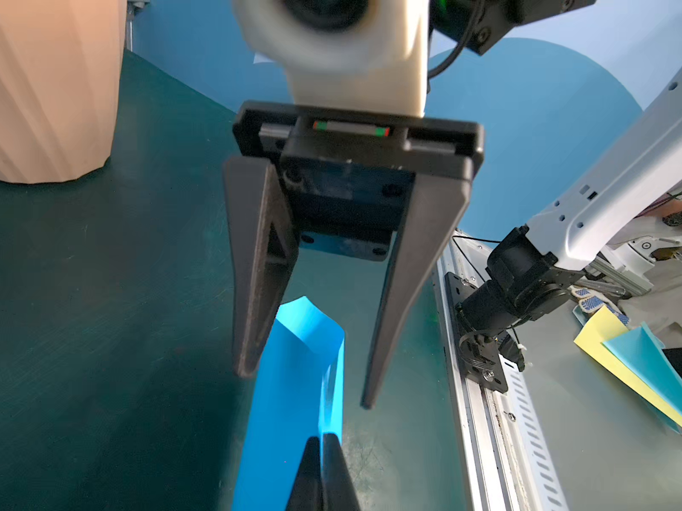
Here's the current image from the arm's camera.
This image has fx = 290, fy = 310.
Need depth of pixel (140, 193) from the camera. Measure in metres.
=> Roughly 0.292m.
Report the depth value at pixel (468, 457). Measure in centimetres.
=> Roughly 28.2cm.
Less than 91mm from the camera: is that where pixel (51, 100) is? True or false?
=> False.
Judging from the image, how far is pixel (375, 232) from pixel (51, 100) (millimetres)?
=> Roughly 264mm.
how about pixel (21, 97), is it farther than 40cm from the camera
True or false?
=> False.
